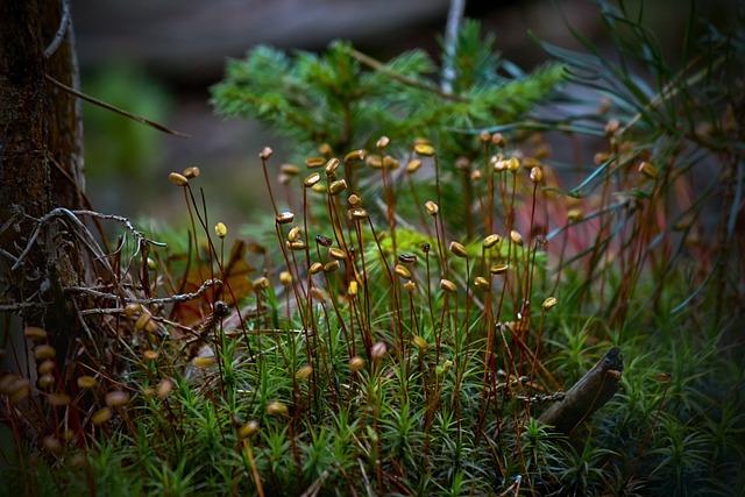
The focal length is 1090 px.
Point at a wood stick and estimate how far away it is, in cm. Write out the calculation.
Location: (587, 393)
Opposite edges: (553, 428), (623, 356)
Size in the image = sqrt((623 - 553)^2 + (428 - 356)^2) = 100 px
True size ≈ 3.2 cm
Depth = focal length * true size / size in the image = 1090 * 3.2 / 100 = 34.9 cm
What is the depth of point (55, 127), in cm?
37.8
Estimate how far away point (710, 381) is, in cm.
38.6
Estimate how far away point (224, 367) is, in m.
0.352
